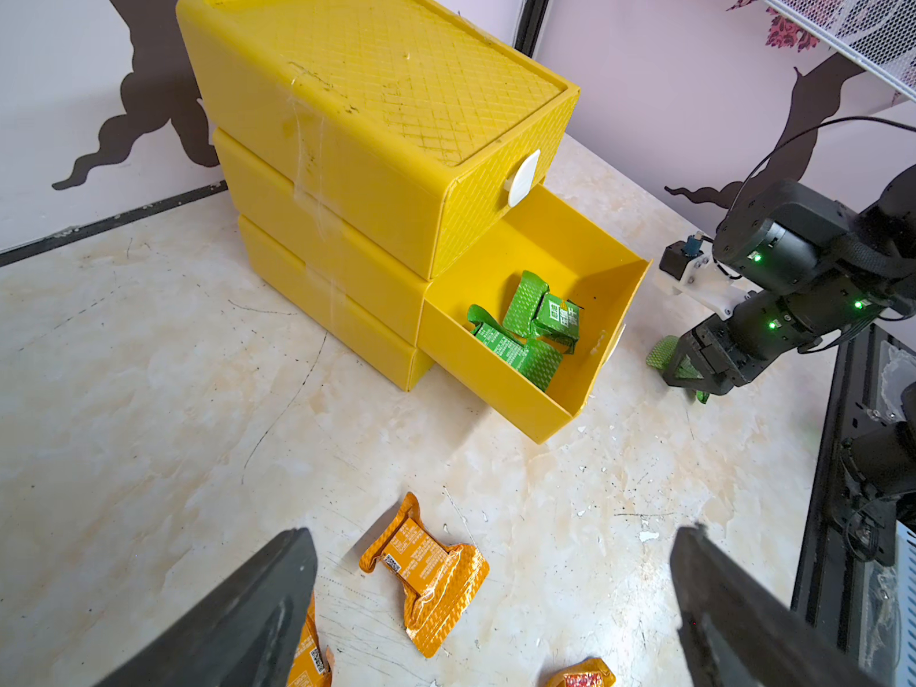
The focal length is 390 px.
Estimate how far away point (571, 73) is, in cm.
78.1
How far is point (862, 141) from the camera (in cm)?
56.1
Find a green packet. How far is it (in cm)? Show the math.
Position in the image: (535, 359)
Edges: (469, 308), (554, 374)
Size in the image = √((554 - 469)² + (374 - 308)²) = 108 px
True size ≈ 8.6 cm
Distance = focal length · true size / size in the image = 390 · 8.6 / 108 = 31.1 cm
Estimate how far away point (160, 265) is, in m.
0.377
